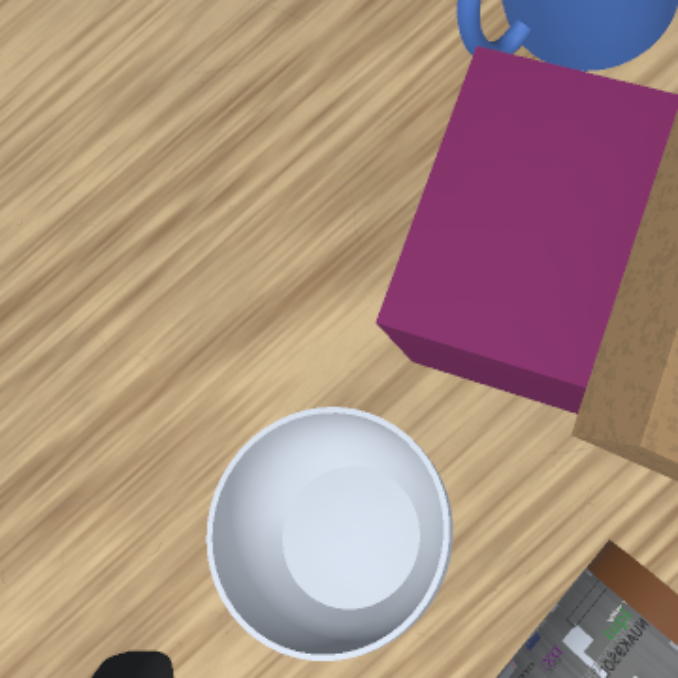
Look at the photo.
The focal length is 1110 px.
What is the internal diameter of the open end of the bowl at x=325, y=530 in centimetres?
About 10 centimetres
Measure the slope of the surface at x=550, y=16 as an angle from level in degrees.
About 89°
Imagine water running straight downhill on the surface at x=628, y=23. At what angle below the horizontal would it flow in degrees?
About 89°
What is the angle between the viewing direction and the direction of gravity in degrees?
About 20°
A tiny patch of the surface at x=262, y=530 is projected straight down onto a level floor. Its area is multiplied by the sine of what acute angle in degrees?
About 42°
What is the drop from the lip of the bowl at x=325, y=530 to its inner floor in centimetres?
About 4 centimetres
